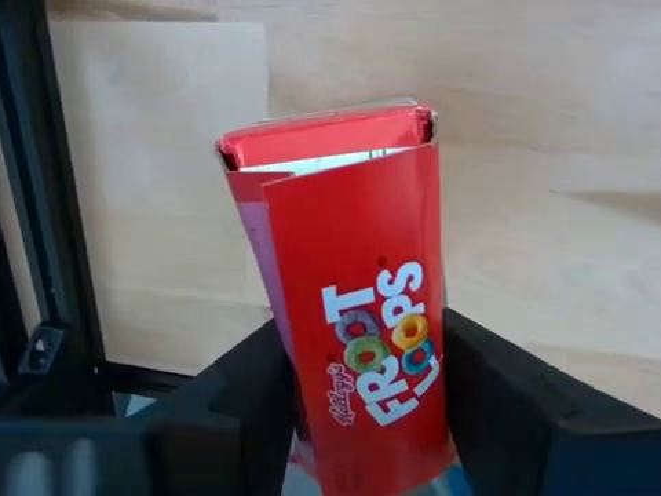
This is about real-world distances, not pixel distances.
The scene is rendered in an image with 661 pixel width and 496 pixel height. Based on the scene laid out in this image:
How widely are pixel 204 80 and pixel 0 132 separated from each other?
0.328ft

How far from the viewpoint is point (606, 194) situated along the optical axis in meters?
0.178

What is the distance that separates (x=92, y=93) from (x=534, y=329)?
23.6 cm

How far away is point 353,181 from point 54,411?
0.236m

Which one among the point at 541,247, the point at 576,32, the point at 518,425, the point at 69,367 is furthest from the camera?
the point at 69,367

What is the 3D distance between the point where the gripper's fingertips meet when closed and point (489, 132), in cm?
11.1

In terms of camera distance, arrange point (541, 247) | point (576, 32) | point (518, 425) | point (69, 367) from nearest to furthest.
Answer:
point (518, 425) < point (576, 32) < point (541, 247) < point (69, 367)

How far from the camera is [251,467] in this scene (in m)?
0.063

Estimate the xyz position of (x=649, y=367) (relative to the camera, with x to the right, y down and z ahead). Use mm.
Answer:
(145, 54, 199)

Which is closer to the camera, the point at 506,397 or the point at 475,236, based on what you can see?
the point at 506,397

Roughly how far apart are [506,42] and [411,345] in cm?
13.9

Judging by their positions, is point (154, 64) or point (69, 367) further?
point (69, 367)

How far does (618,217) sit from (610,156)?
0.084ft

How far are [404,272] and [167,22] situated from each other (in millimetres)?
175

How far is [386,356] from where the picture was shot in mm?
80

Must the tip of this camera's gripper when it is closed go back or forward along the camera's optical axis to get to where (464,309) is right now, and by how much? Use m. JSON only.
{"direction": "forward", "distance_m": 0.100}

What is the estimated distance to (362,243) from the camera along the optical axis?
7.4cm

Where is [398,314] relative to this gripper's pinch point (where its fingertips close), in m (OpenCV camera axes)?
(0.002, -0.008, -0.031)

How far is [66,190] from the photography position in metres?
0.229

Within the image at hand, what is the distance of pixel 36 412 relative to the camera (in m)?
0.218

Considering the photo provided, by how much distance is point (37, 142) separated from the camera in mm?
212

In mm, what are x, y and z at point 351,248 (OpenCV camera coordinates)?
(4, 0, 74)

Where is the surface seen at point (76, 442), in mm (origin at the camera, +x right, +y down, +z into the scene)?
(-20, 16, 35)

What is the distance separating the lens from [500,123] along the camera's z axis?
17.8cm

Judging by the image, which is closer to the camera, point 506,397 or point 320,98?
point 506,397

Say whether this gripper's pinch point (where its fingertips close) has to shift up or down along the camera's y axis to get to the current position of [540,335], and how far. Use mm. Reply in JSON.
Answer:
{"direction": "down", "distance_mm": 21}

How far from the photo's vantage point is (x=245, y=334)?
9.55 inches
